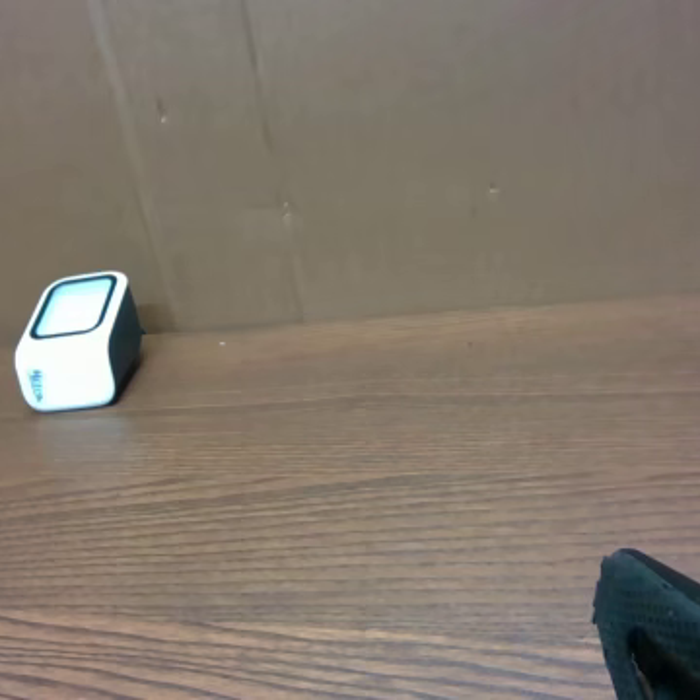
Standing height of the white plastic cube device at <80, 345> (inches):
3.4
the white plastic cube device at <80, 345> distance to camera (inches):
21.6
